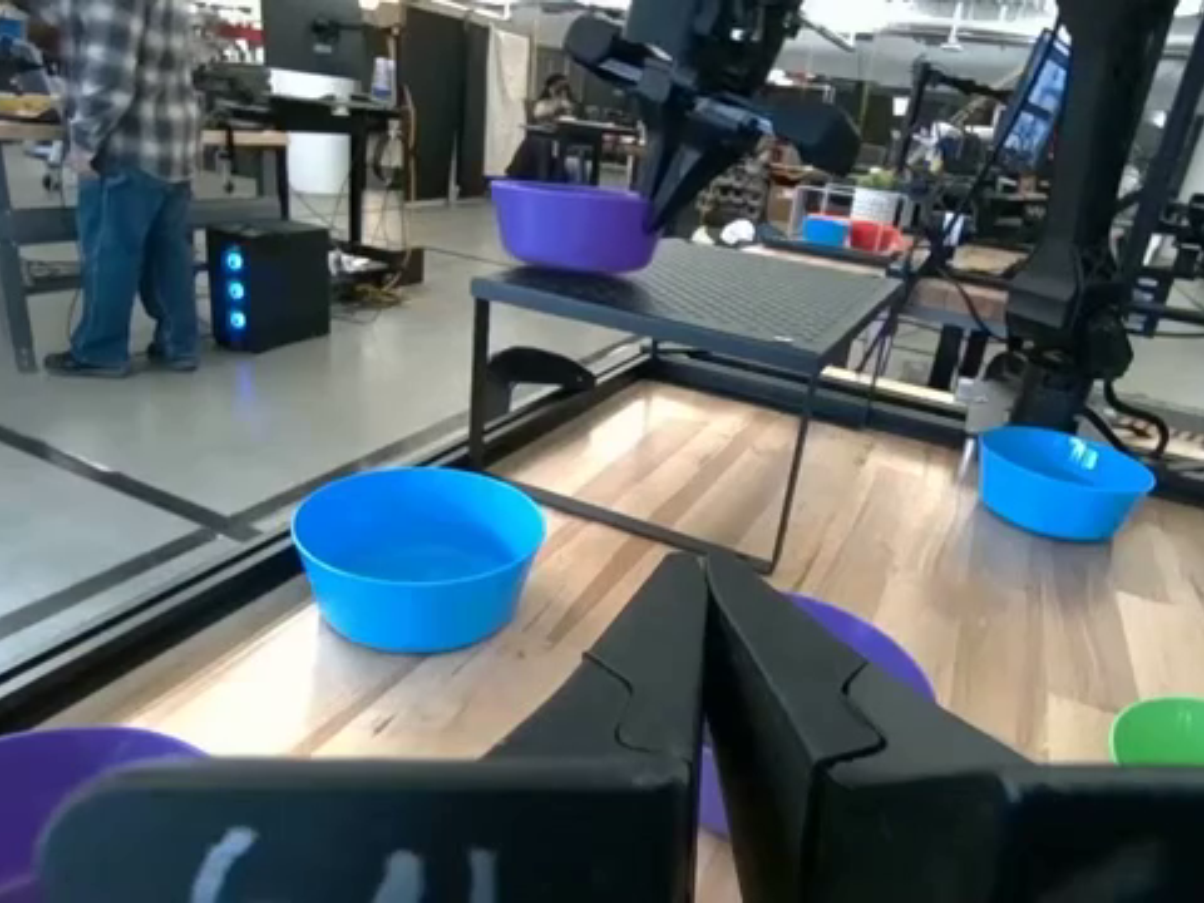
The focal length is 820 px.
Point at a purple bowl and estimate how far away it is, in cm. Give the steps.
Position in the image: (568, 224)
Edge pixels: (500, 222), (655, 234)
Size in the image = √((655 - 500)² + (234 - 222)²) = 155 px
True size ≈ 9.4 cm
Depth = focal length × true size / size in the image = 820 × 9.4 / 155 = 49.7 cm
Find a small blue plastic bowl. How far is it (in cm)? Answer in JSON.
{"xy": [1064, 485], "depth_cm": 52.9}
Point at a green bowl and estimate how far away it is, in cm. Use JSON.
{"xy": [1175, 728], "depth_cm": 31.7}
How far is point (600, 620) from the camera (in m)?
0.403
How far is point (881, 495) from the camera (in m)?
0.579
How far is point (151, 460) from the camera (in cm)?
206.6
